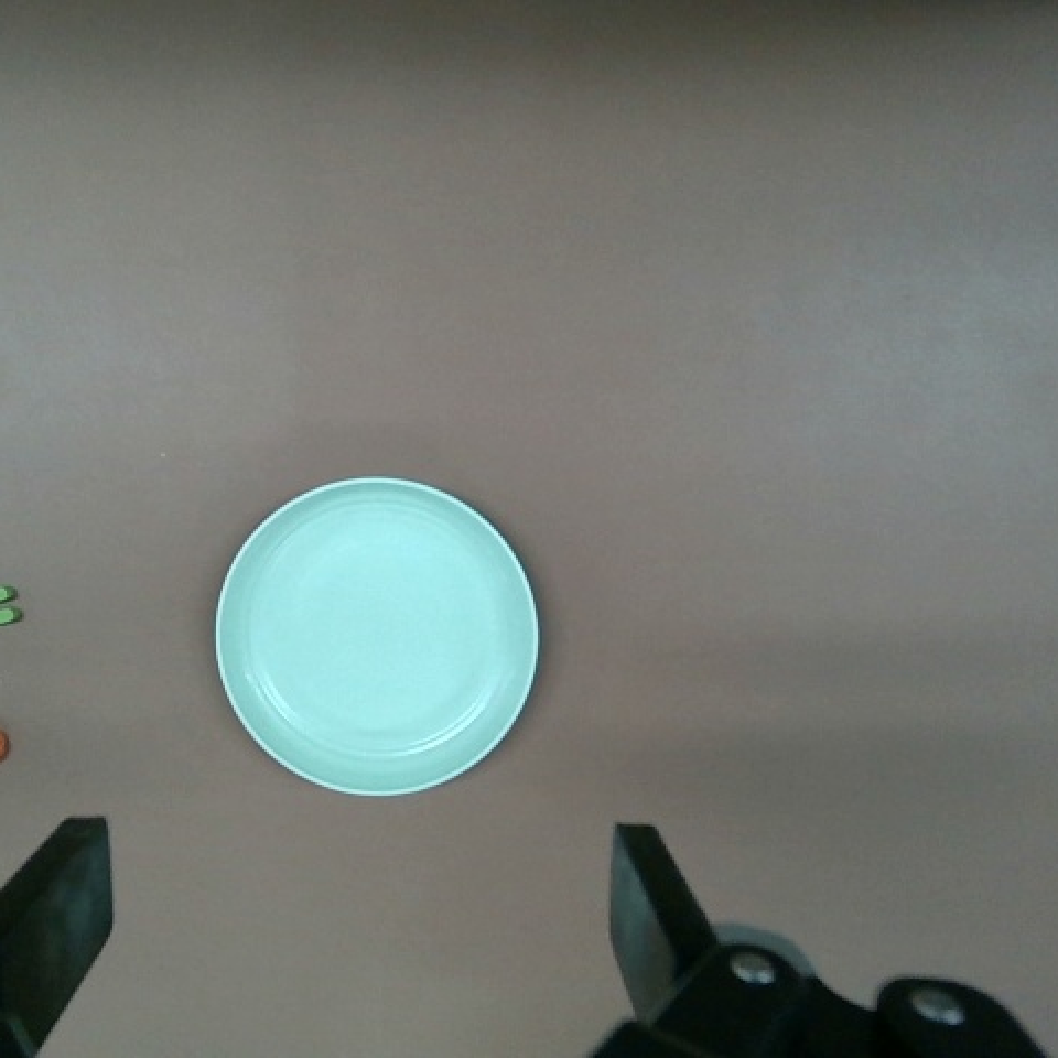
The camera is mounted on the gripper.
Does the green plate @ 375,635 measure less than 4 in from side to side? No
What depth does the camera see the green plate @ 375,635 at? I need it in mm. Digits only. 543
